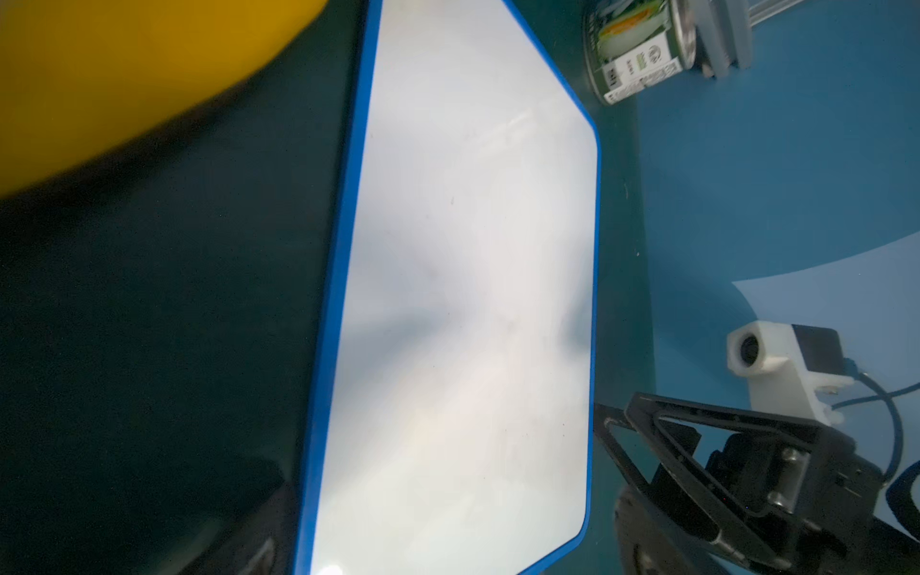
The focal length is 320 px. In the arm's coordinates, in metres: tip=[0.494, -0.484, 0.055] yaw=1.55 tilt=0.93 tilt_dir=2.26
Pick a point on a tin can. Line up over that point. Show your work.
Tin can: at (641, 49)
Spot straight below the gripper: (394, 454)
Error right in the image ≈ 0.186 m
Error up in the image ≈ 0.236 m
Image right, in the arm's axes = (cos(yaw), sin(yaw)) = (cos(1.55), sin(1.55)) = (0.021, 1.000)
Image up, in the arm's axes = (-sin(yaw), cos(yaw)) = (-1.000, 0.021)
Move = error right × image right + error up × image up = 0.186 × (0.021, 1.000) + 0.236 × (-1.000, 0.021) = (-0.232, 0.191) m
Target = tip + move = (0.494, -0.484) + (-0.232, 0.191) = (0.262, -0.293) m
Length of the move = √((-0.232)² + 0.191²) = 0.301 m
Lined up to begin with (within 0.02 m)? 0.301 ≥ 0.02, so no
